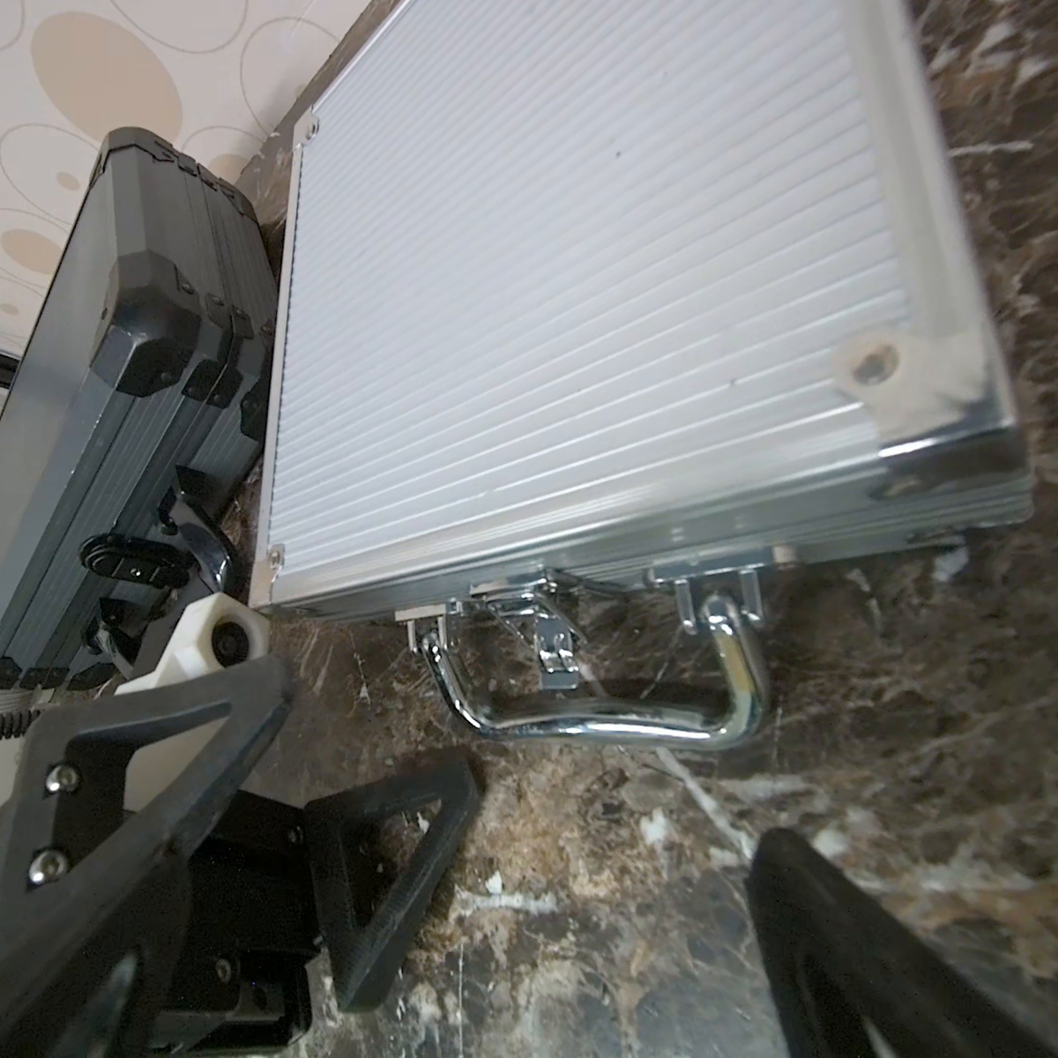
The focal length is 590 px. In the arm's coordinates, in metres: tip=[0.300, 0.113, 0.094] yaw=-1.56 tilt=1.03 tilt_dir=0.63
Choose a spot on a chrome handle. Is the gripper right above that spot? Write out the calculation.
Chrome handle: pixel (626, 721)
Where the gripper would land: (698, 813)
Gap right in the picture ~ -0.014 m
Gap up in the picture ~ 0.021 m
Picture right, in the arm's axes = (cos(yaw), sin(yaw)) = (cos(-1.56), sin(-1.56)) = (0.011, -1.000)
Picture up, in the arm's axes = (-sin(yaw), cos(yaw)) = (1.000, 0.011)
Move = gap right * picture right + gap up * picture up = -0.014 * (0.011, -1.000) + 0.021 * (1.000, 0.011) = (0.021, 0.014) m
Target = tip + move = (0.300, 0.113) + (0.021, 0.014) = (0.321, 0.127) m
Distance to move = sqrt(0.021**2 + 0.014**2) = 0.025 m
Lined up (within 0.02 m)? 0.025 >= 0.02, so no
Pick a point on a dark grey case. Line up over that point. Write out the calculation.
Dark grey case: pixel (138, 398)
Where the gripper would land: (698, 813)
Gap right in the picture ~ -0.235 m
Gap up in the picture ~ 0.166 m
Picture right, in the arm's axes = (cos(yaw), sin(yaw)) = (cos(-1.56), sin(-1.56)) = (0.011, -1.000)
Picture up, in the arm's axes = (-sin(yaw), cos(yaw)) = (1.000, 0.011)
Move = gap right * picture right + gap up * picture up = -0.235 * (0.011, -1.000) + 0.166 * (1.000, 0.011) = (0.163, 0.237) m
Target = tip + move = (0.300, 0.113) + (0.163, 0.237) = (0.463, 0.350) m
Distance to move = sqrt(0.163**2 + 0.237**2) = 0.288 m
Already lined up (within 0.02 m)? 0.288 >= 0.02, so no
